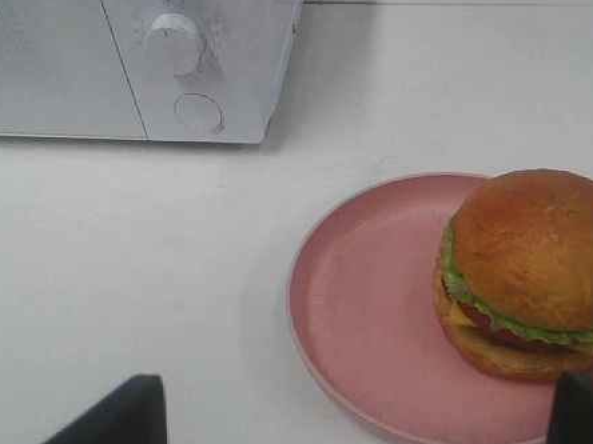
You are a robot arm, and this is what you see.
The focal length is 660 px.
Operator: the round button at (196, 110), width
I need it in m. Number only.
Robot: 0.035
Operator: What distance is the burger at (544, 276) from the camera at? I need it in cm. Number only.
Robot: 33.6
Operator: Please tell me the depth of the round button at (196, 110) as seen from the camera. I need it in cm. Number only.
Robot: 50.3
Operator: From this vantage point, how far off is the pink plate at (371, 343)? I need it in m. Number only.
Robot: 0.415
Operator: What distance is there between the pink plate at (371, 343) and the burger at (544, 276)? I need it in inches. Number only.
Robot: 4.9
